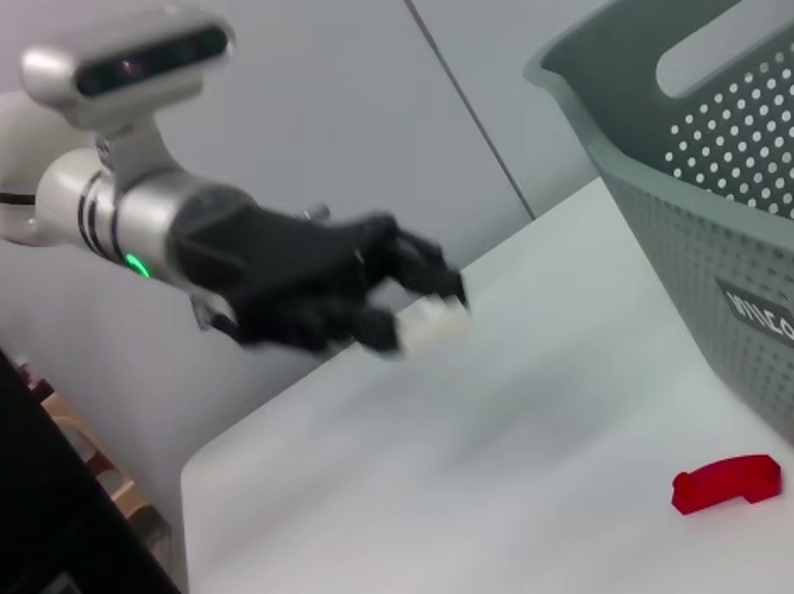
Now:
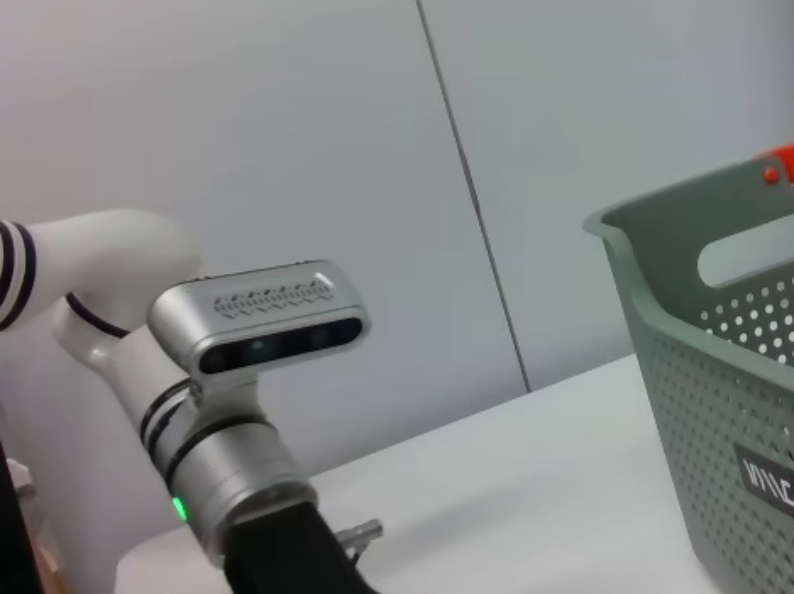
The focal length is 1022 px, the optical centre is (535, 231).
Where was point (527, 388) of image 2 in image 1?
[530, 215]
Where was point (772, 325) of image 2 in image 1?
[748, 120]
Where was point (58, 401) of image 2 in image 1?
[75, 340]
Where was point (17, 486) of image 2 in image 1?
[64, 425]
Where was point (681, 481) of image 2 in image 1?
[680, 306]
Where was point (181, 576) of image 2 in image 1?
[240, 475]
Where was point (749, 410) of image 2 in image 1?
[720, 247]
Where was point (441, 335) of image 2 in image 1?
[431, 186]
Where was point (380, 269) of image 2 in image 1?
[352, 136]
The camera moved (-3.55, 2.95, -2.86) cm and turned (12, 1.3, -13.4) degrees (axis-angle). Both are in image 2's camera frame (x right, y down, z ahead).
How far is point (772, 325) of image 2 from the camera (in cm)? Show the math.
Same point in image 1: (748, 120)
Lens distortion: small
Corrected for the turn = (748, 120) rotated by (-12, -1.3, 13.4) degrees = (720, 383)
Shift in y = 383 - 325 = 58 px
Pixels from centre = 383 - 231 = 152 px
Depth = (focal length * move down - pixels from centre * move ahead) / shift = (1022 * 2.95 - 152 * (-2.86)) / 58 = (3014.9 - (-434.72)) / 58 = 3449.62 / 58 = 59.5 cm
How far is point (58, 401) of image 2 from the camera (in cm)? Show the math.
Same point in image 1: (75, 340)
Lens distortion: small
Corrected for the turn = (75, 340) rotated by (-12, -1.3, 13.4) degrees = (-8, 445)
Shift in x = -8 - 58 = -66 px
Pixels from centre = -8 - 535 = -543 px
Depth = (focal length * move right - pixels from centre * move ahead) / shift = (1022 * (-3.55) - (-543) * (-2.86)) / (-66) = (-3628.1 - 1552.98) / (-66) = -5181.08 / (-66) = 78.5 cm
